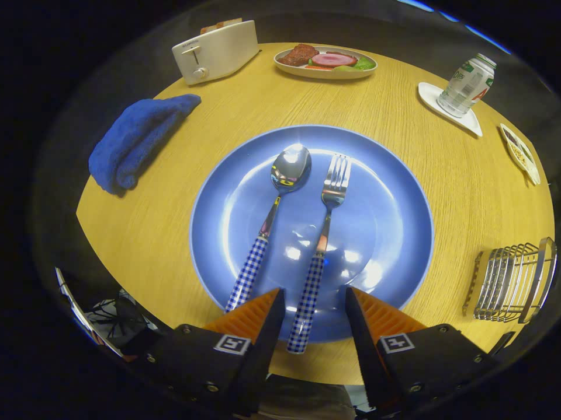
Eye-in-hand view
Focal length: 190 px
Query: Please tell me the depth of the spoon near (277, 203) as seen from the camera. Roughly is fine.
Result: It's 0.17 m away.
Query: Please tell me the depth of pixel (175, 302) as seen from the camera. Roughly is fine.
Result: It's 0.16 m away.
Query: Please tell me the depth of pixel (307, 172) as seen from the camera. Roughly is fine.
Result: It's 0.17 m away.
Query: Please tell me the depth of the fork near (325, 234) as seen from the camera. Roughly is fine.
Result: It's 0.15 m away.
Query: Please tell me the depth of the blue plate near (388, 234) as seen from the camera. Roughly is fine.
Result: It's 0.15 m away.
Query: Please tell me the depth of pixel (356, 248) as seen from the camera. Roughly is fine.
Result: It's 0.15 m away.
